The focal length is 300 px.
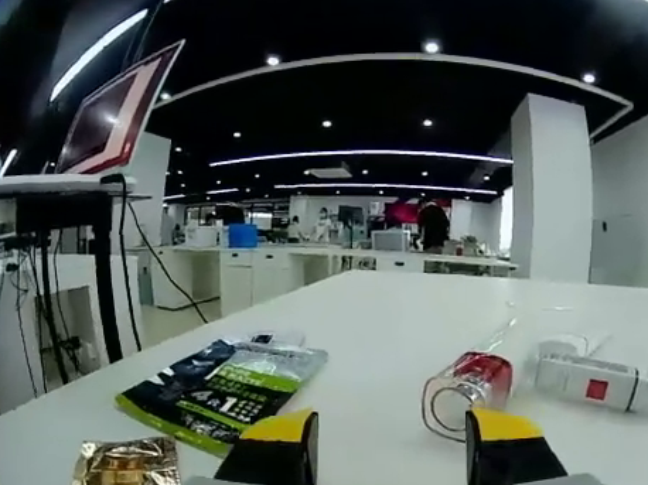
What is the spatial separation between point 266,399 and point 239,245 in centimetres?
283.1

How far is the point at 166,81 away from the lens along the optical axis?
289.5 cm

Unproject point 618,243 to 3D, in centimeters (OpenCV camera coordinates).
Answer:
(288.3, -9.1, 188.7)

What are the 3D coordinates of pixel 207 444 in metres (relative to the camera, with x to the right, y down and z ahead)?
(-0.070, 0.104, 0.126)

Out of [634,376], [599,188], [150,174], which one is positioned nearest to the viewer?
[634,376]

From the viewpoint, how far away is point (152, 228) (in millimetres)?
3519

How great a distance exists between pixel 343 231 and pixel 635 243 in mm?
3839

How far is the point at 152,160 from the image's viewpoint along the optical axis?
366.9cm

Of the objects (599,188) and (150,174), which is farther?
(150,174)

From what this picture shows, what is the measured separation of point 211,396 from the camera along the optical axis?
17.8 cm

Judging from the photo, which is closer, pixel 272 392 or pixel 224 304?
pixel 272 392

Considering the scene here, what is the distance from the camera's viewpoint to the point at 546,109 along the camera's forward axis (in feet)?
6.699

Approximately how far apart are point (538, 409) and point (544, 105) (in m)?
3.048

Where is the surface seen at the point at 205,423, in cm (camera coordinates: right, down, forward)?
(-7.7, 10.3, 14.6)

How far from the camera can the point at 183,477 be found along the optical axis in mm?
98

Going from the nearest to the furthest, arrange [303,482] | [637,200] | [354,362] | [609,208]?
[303,482] → [354,362] → [637,200] → [609,208]

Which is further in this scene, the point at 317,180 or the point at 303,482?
the point at 317,180

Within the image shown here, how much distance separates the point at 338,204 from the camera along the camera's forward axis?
4.791 meters

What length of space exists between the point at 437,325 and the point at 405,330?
53 mm

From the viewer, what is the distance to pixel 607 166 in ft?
6.990

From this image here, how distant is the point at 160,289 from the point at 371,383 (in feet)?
11.358

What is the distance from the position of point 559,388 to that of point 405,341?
0.599 feet

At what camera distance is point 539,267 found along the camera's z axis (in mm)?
2105
